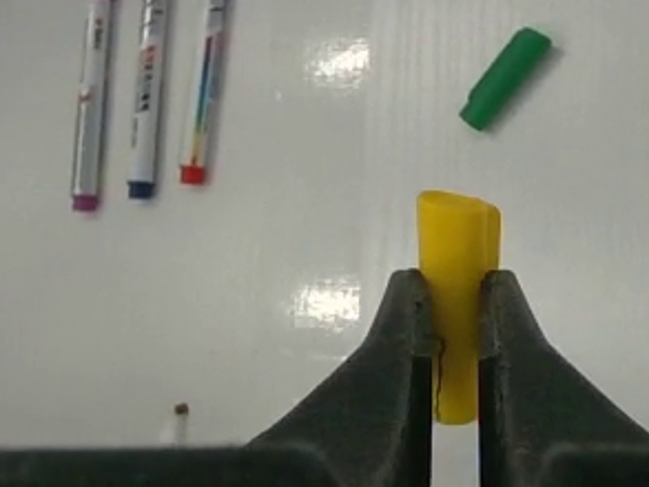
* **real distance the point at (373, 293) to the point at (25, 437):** 19.3 centimeters
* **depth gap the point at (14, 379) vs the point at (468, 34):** 11.4 centimeters
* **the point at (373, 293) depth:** 33.5 centimeters
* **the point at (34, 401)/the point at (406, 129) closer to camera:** the point at (406, 129)
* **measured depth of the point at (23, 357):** 43.3 centimeters
